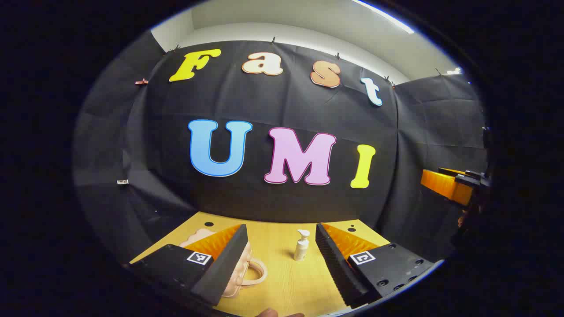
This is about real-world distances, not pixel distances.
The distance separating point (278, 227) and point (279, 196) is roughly two hundred twenty-two millimetres.
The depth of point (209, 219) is seven hundred seven millimetres.
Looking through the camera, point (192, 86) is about five hundred ninety-seven millimetres away.
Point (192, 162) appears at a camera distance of six hundred forty-four millimetres.
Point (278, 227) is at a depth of seven hundred fifty-five millimetres.
